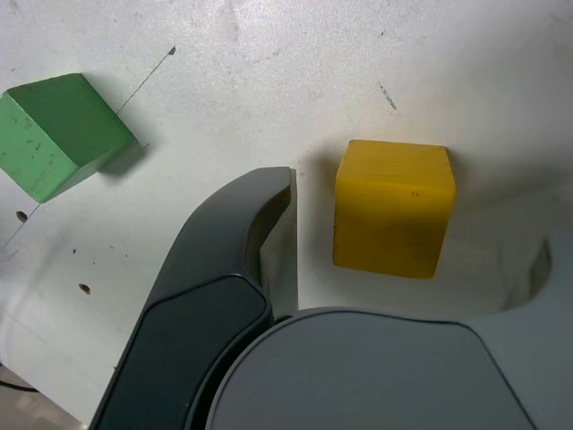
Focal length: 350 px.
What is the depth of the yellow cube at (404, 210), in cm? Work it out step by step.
Physical span ≈ 3.6 cm
Edge pixels: (335, 205), (451, 214)
Span in the image = √((451 − 335)² + (214 − 205)²) = 116 px
Depth = focal length × physical span ÷ span in the image = 350 × 3.6 ÷ 116 = 10.9 cm
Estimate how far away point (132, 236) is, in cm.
21.9
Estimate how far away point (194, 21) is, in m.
0.140
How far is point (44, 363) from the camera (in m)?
0.360
